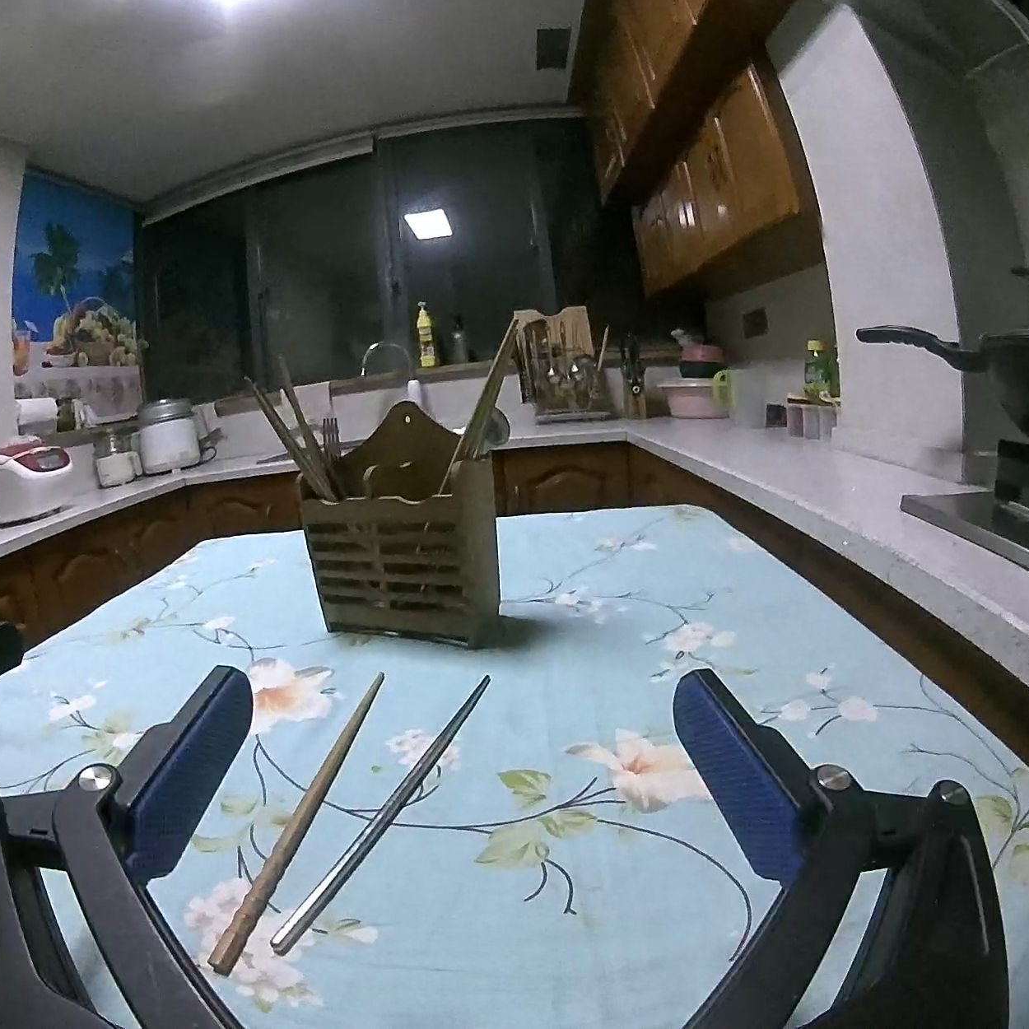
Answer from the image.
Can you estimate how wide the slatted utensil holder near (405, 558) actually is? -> 15.7 centimeters
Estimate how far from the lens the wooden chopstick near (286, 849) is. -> 18.7 centimeters
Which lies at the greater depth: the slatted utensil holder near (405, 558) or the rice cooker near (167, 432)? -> the rice cooker
